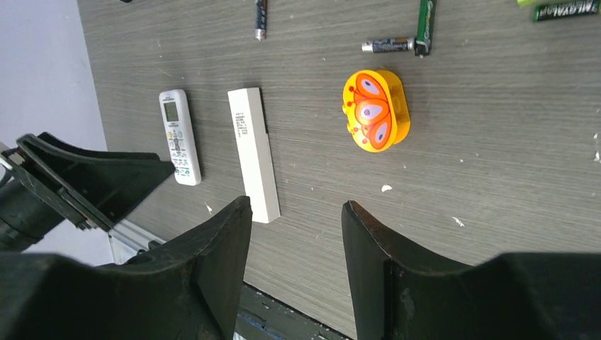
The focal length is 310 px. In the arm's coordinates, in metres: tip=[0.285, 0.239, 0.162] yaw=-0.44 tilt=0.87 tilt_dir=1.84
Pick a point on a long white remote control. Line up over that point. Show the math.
Long white remote control: at (171, 98)
Where the gripper would land: (403, 156)
Gap right in the picture ≈ -0.304 m
Gap up in the picture ≈ 0.043 m
Picture right, in the arm's axes = (cos(yaw), sin(yaw)) = (cos(-0.44), sin(-0.44)) = (0.905, -0.426)
Picture up, in the arm's axes = (-sin(yaw), cos(yaw)) = (0.426, 0.905)
Move = gap right · picture right + gap up · picture up = -0.304 · (0.905, -0.426) + 0.043 · (0.426, 0.905) = (-0.257, 0.168) m
Goal = tip + move = (0.285, 0.239) + (-0.257, 0.168) = (0.028, 0.407) m
Distance to move = √((-0.257)² + 0.168²) = 0.307 m
Lined up before moving (within 0.02 m)? 0.307 ≥ 0.02, so no
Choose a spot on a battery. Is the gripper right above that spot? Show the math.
Battery: at (397, 44)
Where the gripper would land: (403, 156)
Gap right in the picture ≈ -0.008 m
Gap up in the picture ≈ 0.089 m
Picture right, in the arm's axes = (cos(yaw), sin(yaw)) = (cos(-0.44), sin(-0.44)) = (0.905, -0.426)
Picture up, in the arm's axes = (-sin(yaw), cos(yaw)) = (0.426, 0.905)
Move = gap right · picture right + gap up · picture up = -0.008 · (0.905, -0.426) + 0.089 · (0.426, 0.905) = (0.031, 0.084) m
Goal = tip + move = (0.285, 0.239) + (0.031, 0.084) = (0.316, 0.323) m
Distance to move = √(0.031² + 0.084²) = 0.090 m
Lined up (within 0.02 m)? 0.090 ≥ 0.02, so no
